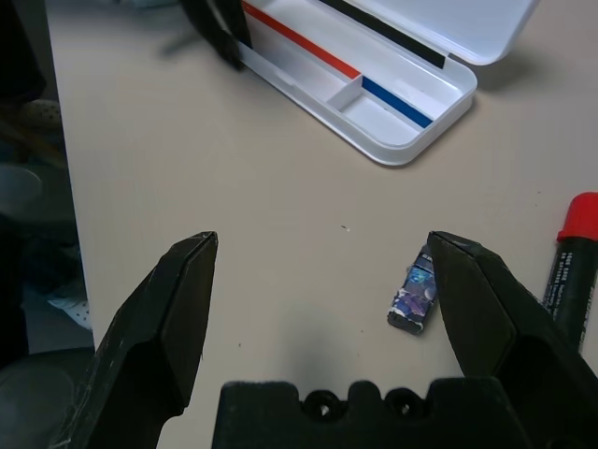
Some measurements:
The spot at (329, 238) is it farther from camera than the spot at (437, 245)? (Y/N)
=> Y.
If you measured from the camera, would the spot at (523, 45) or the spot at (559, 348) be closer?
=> The spot at (559, 348).
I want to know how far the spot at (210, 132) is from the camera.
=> 260 millimetres.
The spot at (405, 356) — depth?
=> 176 millimetres.
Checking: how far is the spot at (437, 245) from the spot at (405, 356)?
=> 83 millimetres.
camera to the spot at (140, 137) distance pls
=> 267 millimetres.
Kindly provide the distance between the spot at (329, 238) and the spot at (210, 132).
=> 118 millimetres.
